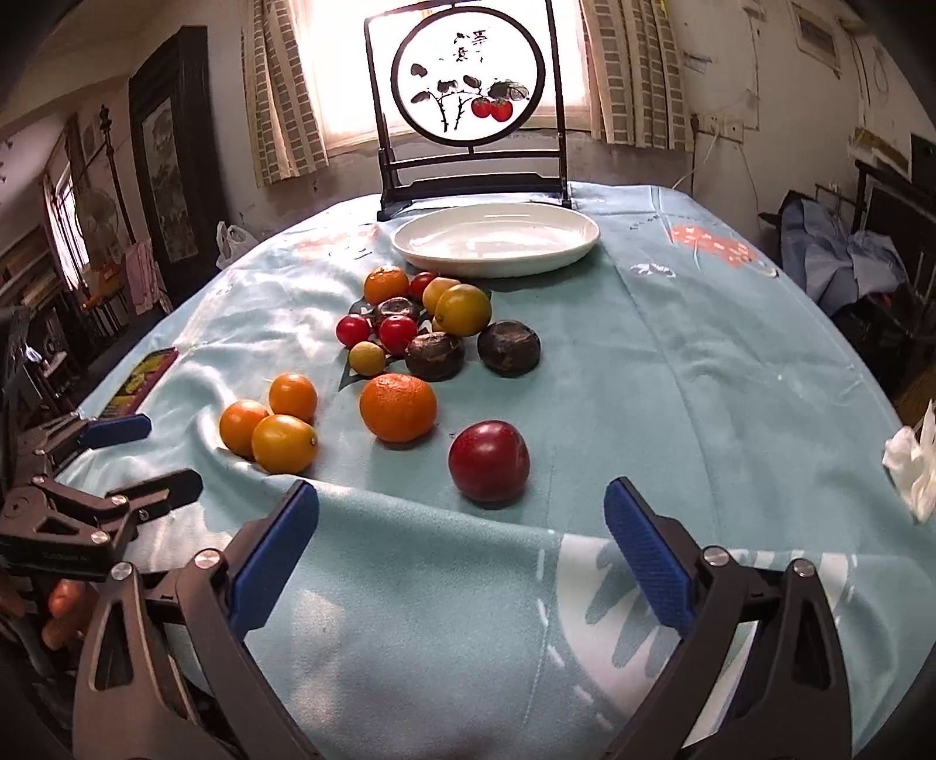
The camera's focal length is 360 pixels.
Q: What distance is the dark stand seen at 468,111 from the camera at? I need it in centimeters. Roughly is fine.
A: 53 centimeters, roughly.
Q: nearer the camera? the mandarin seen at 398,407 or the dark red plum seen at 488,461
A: I'd say the dark red plum.
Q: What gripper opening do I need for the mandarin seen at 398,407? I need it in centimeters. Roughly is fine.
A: 5 centimeters wide.
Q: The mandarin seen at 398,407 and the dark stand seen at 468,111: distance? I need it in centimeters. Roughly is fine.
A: The distance is about 61 centimeters.
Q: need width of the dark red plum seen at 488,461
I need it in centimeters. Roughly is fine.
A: Something like 4 centimeters.
